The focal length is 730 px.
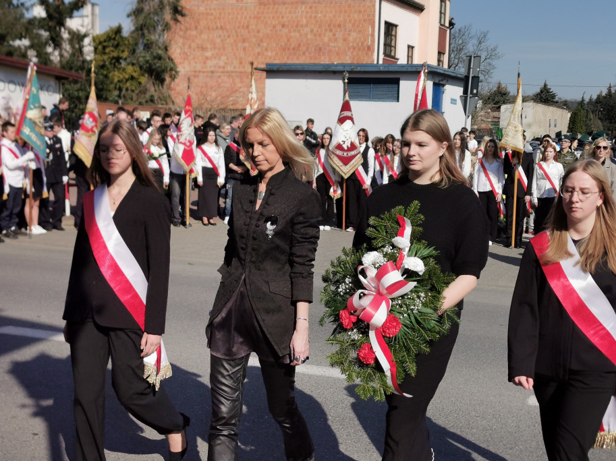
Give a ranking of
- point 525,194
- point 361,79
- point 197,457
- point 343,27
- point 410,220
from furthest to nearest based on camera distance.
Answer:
point 343,27, point 361,79, point 525,194, point 197,457, point 410,220

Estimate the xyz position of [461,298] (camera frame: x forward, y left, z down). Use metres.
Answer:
(3.11, -0.66, 0.29)

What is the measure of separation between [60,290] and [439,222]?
252 inches

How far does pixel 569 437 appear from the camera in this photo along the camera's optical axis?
3008 millimetres

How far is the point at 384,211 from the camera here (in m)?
3.23

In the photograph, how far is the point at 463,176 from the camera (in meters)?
3.26

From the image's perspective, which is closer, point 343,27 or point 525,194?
point 525,194

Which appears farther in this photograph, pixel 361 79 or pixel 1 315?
pixel 361 79

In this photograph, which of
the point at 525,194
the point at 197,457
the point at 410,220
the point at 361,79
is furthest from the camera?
the point at 361,79

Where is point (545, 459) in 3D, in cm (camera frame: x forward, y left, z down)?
(421, -139, 134)

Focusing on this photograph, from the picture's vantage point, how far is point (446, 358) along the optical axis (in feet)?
10.5

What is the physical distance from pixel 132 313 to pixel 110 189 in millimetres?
655

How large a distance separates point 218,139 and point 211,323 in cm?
1367

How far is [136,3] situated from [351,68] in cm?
1399

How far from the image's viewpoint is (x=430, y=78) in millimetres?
28205

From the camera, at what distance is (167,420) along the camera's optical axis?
373 centimetres

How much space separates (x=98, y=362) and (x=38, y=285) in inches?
222

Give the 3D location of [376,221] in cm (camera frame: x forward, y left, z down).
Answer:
(310, -29, -4)

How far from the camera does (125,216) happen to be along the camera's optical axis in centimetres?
356

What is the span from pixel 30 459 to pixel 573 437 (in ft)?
9.60

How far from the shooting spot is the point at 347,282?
3.15m

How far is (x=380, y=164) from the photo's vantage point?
15249 millimetres

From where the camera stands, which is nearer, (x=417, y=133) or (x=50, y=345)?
(x=417, y=133)
